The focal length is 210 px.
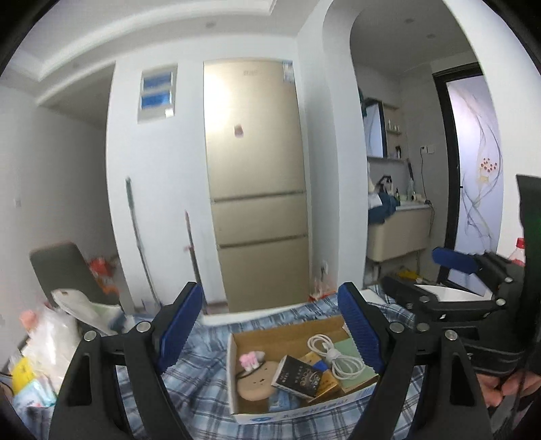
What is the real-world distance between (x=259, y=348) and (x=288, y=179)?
0.890 meters

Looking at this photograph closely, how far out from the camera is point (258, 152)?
3.365 ft

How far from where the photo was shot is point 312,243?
1769 mm

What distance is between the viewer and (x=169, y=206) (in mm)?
1450

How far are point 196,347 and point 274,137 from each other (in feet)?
3.270

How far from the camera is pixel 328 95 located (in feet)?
3.753

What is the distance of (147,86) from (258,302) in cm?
185.7

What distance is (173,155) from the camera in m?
1.377

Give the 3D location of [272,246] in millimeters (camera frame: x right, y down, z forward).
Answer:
(12, 100, 1144)

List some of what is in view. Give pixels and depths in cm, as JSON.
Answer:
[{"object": "gold fridge", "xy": [253, 142], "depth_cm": 100.8}]

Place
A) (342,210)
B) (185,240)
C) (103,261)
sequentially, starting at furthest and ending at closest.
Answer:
1. (103,261)
2. (185,240)
3. (342,210)

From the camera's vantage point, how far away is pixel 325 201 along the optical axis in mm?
1461

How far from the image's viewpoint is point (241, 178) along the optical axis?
1036 millimetres

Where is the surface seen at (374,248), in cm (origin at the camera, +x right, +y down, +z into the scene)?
(79.6, 15.4, 144.1)

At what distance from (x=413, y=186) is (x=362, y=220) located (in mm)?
1037

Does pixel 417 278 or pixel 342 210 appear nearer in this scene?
pixel 342 210

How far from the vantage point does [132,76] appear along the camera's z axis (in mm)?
1110

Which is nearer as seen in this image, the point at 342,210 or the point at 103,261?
the point at 342,210
